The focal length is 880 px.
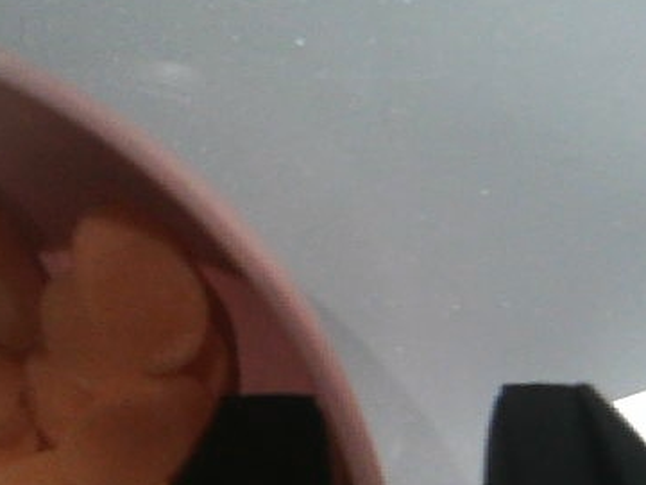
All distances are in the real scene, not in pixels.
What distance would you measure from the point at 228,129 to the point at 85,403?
0.051 metres

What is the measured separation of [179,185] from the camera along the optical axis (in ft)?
0.507

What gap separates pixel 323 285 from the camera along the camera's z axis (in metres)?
0.156

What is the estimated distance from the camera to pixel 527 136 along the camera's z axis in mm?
149

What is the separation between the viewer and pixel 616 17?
145 millimetres

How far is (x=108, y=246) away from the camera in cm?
13.9

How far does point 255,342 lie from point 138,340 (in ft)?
0.060

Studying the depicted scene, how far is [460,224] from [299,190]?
0.029 metres

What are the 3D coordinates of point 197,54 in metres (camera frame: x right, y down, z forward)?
(-0.021, -0.032, 0.151)

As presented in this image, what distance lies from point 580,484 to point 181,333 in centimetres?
6.8

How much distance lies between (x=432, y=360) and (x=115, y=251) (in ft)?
0.188

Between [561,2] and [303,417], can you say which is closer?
[303,417]

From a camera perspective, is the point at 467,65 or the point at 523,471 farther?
the point at 467,65

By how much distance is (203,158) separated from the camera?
15.4 centimetres

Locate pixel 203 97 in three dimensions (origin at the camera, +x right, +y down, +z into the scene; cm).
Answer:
(-2.0, -2.5, 15.2)

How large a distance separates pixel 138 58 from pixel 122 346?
1.91 inches

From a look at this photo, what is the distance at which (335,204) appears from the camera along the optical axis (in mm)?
153

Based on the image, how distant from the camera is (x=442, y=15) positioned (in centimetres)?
14.8

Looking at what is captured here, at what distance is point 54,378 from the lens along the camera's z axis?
148mm

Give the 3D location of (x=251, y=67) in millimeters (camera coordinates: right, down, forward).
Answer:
(-12, -30, 151)

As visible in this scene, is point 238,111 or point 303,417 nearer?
point 303,417
